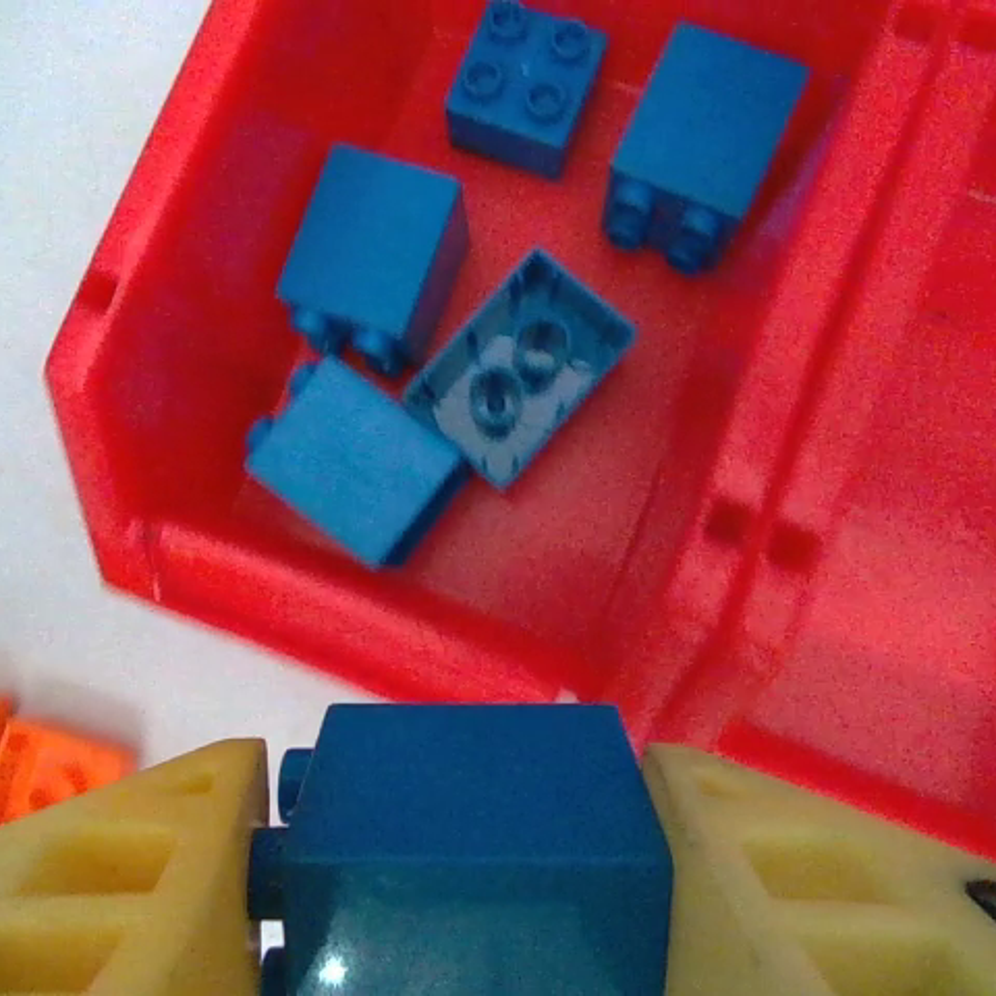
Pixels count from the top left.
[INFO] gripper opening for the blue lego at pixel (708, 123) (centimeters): 3.2
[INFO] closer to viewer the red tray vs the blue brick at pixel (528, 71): red tray
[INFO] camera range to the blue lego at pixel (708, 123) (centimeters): 17.8
